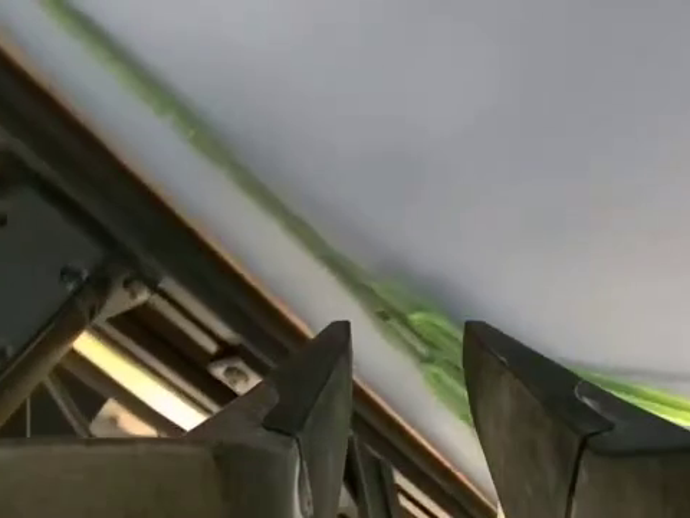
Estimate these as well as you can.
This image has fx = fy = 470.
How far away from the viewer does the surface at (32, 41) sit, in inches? Looks like 5.0 in.
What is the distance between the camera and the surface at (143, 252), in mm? Roughly 141 mm from the viewpoint.
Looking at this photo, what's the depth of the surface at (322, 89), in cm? Depth: 10.9 cm.
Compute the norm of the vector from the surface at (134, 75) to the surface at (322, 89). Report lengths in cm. About 5.3 cm apart.
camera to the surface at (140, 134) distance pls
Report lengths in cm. The depth is 13.9 cm.
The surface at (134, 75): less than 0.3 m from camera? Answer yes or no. yes
